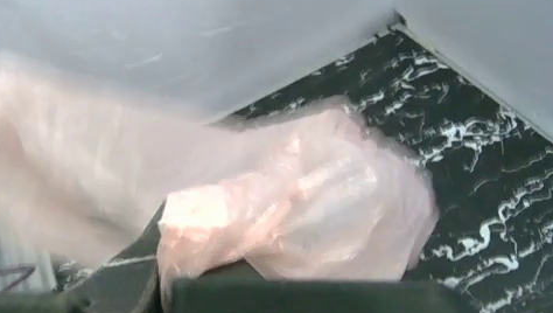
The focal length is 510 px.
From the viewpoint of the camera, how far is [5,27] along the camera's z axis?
2.022 ft

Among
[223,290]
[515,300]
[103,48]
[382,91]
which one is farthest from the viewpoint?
[382,91]

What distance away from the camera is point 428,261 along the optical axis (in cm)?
67.0

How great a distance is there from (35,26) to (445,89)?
2.060 feet

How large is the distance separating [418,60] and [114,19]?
1.675 ft

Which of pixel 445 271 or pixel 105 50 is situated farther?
pixel 105 50

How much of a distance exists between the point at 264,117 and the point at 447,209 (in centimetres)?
31.9

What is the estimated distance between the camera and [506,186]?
2.378ft

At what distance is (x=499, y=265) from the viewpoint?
2.155 feet

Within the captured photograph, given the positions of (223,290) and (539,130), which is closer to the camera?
(223,290)

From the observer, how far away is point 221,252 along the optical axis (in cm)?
9.8

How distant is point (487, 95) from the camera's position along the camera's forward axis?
828 millimetres

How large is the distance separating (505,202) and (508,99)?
0.185 meters

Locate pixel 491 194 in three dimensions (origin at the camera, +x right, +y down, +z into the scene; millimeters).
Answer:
(285, 50, 721)

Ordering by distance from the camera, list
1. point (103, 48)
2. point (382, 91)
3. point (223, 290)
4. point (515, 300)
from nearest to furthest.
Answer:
point (223, 290)
point (515, 300)
point (103, 48)
point (382, 91)

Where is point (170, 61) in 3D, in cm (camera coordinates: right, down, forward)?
(-17.0, -15.2, 79.1)

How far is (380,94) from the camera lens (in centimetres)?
85.8

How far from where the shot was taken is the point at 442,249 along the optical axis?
0.678m

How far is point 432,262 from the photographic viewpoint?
669mm

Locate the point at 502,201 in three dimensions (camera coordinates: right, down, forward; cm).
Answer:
(29.4, 5.9, 71.3)

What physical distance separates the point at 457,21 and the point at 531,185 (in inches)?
11.24

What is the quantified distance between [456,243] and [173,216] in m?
0.623
